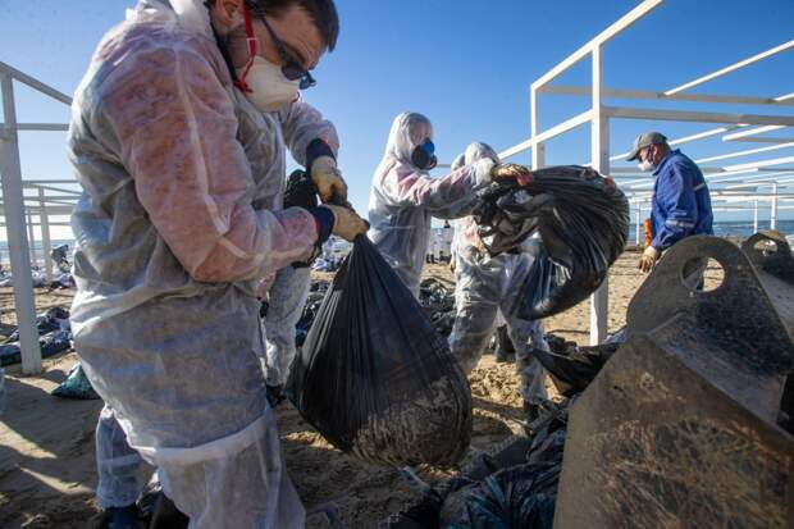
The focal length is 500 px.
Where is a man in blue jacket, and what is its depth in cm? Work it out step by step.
Pixel: (671, 195)
Endpoints: (662, 135), (678, 241)
Size in pixels = √((678 − 662)² + (241 − 135)²) = 107 px
Physical size ≈ 81.5 cm
Depth = focal length × physical size / size in pixels = 500 × 81.5 / 107 = 380.8 cm
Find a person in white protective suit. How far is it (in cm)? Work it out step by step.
Pixel: (491, 300)
Endpoints: (460, 156), (529, 415)
Size in pixels = √((529 − 460)² + (415 − 156)²) = 268 px
Physical size ≈ 169.4 cm
Depth = focal length × physical size / size in pixels = 500 × 169.4 / 268 = 316.0 cm
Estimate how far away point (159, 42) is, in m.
1.30
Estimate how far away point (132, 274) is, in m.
1.41
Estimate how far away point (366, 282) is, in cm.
165.4
